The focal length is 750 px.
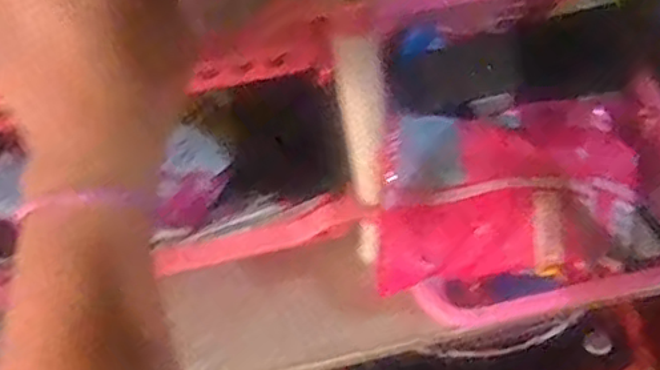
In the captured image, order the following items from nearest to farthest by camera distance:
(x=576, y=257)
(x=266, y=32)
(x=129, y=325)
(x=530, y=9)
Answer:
1. (x=129, y=325)
2. (x=266, y=32)
3. (x=576, y=257)
4. (x=530, y=9)

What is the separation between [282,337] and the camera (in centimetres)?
57.1

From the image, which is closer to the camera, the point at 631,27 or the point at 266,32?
the point at 266,32

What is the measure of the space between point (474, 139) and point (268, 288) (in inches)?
8.30

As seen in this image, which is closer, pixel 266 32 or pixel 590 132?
pixel 266 32

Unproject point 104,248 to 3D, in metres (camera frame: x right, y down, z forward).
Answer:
(-0.079, 0.022, 0.278)

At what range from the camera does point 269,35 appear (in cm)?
39.8

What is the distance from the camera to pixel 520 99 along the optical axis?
0.608 m

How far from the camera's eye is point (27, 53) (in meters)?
0.291

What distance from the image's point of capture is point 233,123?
55.2 centimetres

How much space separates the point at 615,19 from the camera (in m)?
0.580

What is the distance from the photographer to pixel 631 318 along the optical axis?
2.363 ft

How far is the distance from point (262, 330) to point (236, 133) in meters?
0.152

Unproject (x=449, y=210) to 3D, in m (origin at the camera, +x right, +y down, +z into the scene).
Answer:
(0.077, 0.017, 0.476)

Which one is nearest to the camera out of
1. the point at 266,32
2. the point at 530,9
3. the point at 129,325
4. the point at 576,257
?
the point at 129,325

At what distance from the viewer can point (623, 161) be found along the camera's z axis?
532 mm

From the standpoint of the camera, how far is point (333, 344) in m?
0.559

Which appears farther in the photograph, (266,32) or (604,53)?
(604,53)

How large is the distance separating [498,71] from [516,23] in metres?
0.044

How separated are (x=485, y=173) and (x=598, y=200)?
0.090 metres

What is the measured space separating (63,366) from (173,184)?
26.5 centimetres

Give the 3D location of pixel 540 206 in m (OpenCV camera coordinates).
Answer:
(0.135, 0.014, 0.469)

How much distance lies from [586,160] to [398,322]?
18.4cm
